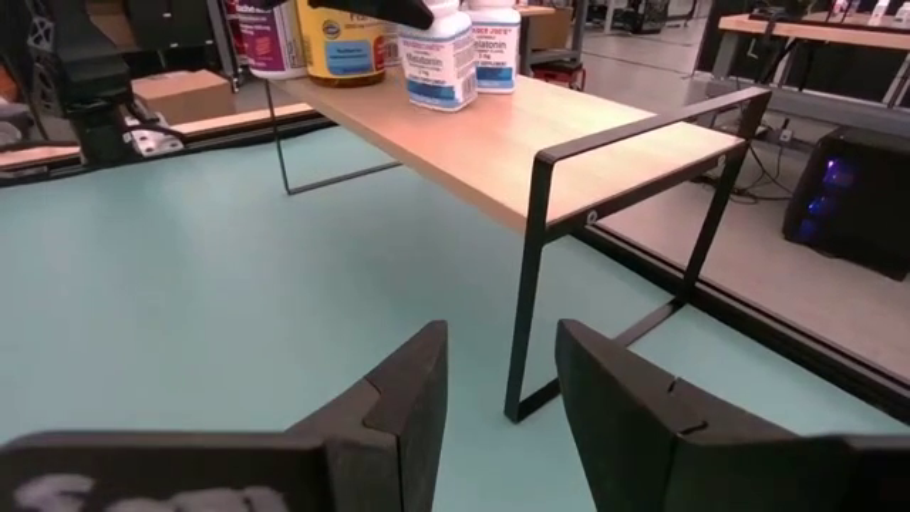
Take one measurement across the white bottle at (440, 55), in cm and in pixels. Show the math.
True size: about 5.4 cm
Opposite edges: (402, 60), (474, 51)
Size in pixels = sqrt((474 - 402)^2 + (60 - 51)^2) = 73 px
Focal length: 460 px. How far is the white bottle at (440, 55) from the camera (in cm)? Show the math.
Depth = focal length * true size / size in pixels = 460 * 5.4 / 73 = 34.0 cm
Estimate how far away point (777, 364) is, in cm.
33.6
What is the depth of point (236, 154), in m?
0.641
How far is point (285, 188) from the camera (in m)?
0.561
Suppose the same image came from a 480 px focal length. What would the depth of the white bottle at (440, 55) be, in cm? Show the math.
Depth = focal length * true size / size in pixels = 480 * 5.4 / 73 = 35.5 cm
